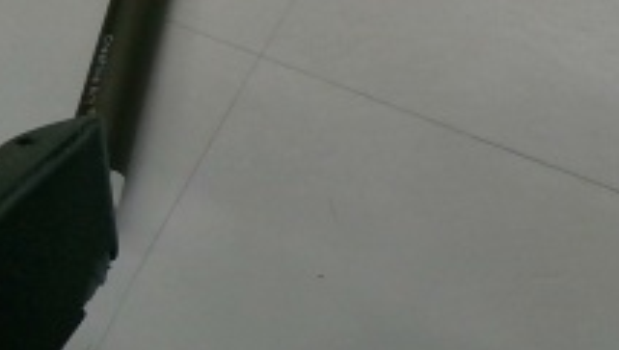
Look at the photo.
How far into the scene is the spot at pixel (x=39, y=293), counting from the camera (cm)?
7.7 centimeters

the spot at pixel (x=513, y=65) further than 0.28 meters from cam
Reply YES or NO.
NO

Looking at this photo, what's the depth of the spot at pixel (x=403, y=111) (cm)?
20.0 centimeters

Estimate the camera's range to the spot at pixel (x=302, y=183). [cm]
19.8 centimeters

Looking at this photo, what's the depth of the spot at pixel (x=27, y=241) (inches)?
2.9 inches

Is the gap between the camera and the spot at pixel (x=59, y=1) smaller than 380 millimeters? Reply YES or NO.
YES

